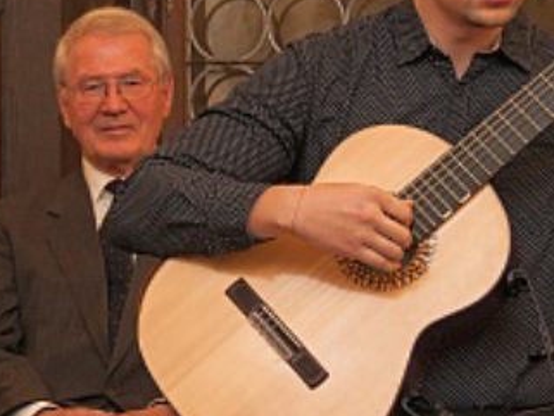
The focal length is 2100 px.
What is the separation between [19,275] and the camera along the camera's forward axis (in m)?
3.67

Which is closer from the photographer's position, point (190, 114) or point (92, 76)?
point (92, 76)

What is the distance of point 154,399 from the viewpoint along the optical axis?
3.54 m

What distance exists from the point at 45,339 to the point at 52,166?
2.51 ft

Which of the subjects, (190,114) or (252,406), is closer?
(252,406)

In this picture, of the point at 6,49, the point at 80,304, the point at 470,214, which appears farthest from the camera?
the point at 6,49

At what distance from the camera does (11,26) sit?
4351mm

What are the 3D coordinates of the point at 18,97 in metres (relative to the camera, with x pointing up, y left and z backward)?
(0.23, 0.54, -4.33)

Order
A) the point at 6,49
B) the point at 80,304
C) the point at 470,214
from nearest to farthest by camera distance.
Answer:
the point at 470,214, the point at 80,304, the point at 6,49

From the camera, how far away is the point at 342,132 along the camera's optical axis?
2.96 m

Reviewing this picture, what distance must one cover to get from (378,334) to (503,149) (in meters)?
0.29

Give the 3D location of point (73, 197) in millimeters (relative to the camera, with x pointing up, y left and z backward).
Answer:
(18, 364, -3739)

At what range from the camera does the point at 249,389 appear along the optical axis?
108 inches

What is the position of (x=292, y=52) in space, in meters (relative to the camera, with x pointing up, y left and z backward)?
(0.22, -0.02, -3.02)

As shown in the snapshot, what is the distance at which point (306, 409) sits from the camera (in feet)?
8.88

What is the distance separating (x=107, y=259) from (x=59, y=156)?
0.66 m

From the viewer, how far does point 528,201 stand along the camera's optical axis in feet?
9.32

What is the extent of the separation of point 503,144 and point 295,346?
373 mm

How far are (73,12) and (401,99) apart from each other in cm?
159

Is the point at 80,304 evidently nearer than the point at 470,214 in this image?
No

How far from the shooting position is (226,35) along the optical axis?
15.3 ft

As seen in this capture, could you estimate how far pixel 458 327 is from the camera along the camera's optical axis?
8.90ft

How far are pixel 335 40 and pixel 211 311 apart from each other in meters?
0.46
